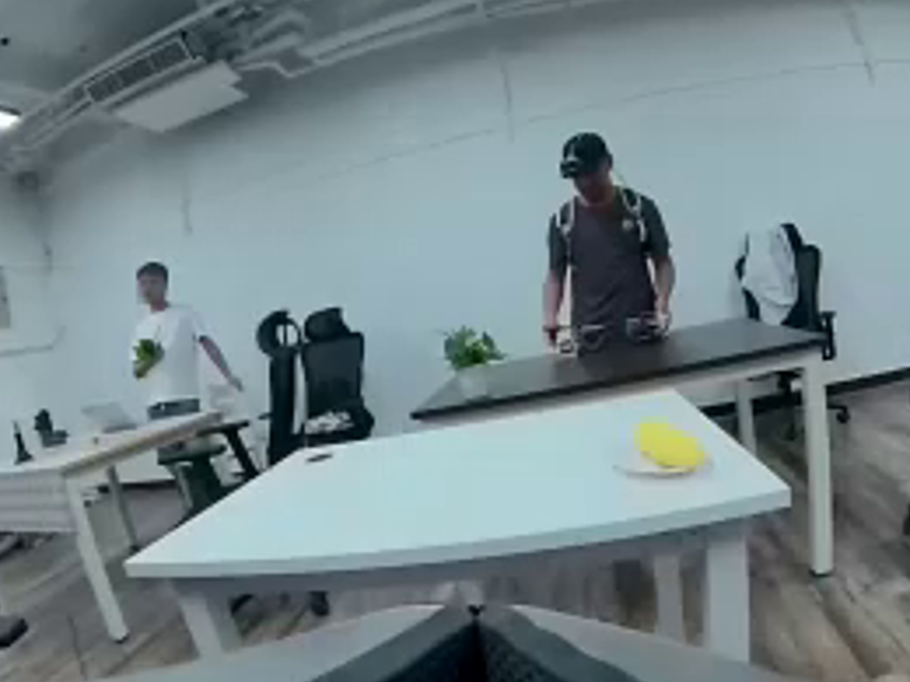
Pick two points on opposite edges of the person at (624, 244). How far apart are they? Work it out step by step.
Physical span ≈ 52.2 cm
Endpoints: (547, 240), (669, 247)
Span in the image = √((669 − 547)² + (247 − 240)²) = 122 px
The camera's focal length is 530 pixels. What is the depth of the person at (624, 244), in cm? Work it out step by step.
Distance = focal length × physical span ÷ span in the image = 530 × 52.2 ÷ 122 = 226.8 cm
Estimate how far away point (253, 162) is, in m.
3.914
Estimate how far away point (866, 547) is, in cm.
150.8
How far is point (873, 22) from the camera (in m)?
2.854
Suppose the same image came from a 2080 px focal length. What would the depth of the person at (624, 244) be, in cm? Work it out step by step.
Distance = focal length × physical span ÷ span in the image = 2080 × 52.2 ÷ 122 = 890.0 cm
